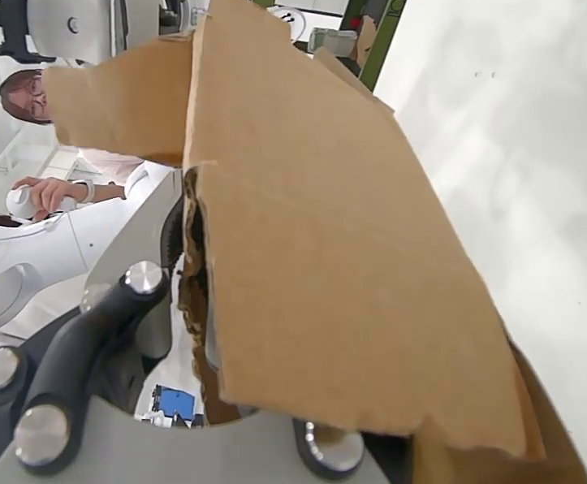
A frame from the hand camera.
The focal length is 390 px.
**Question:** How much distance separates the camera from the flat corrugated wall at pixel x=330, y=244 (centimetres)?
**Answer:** 8.9

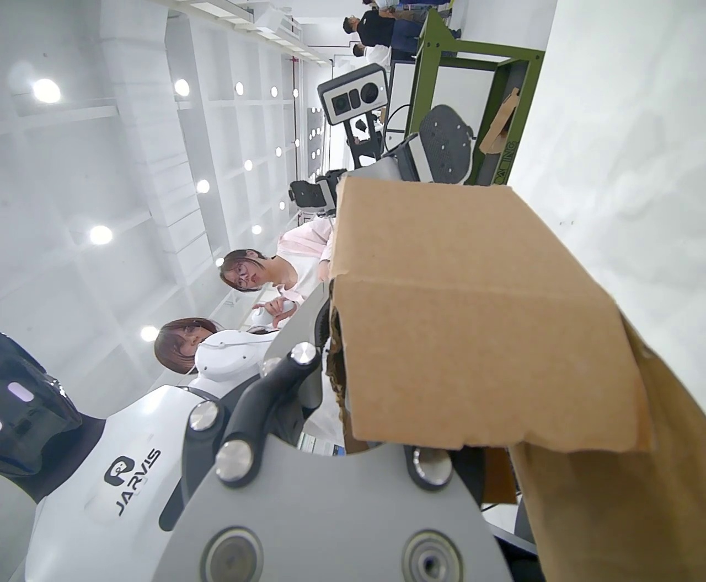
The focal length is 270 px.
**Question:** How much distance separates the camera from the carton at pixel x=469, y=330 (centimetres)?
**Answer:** 6.5

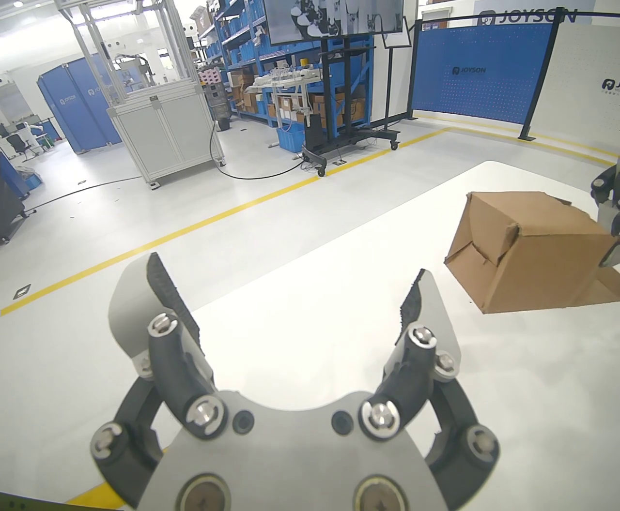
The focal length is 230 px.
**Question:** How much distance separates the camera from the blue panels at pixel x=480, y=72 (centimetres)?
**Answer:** 235.1

